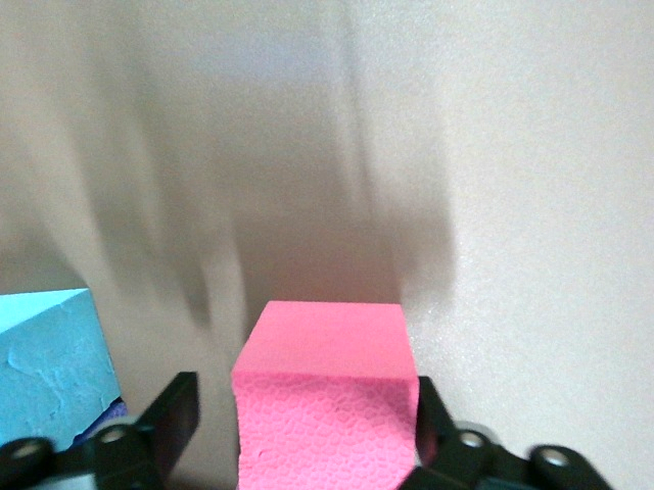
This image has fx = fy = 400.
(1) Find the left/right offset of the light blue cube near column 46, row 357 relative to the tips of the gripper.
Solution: 104 millimeters to the left
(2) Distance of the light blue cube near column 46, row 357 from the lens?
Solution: 159 millimeters
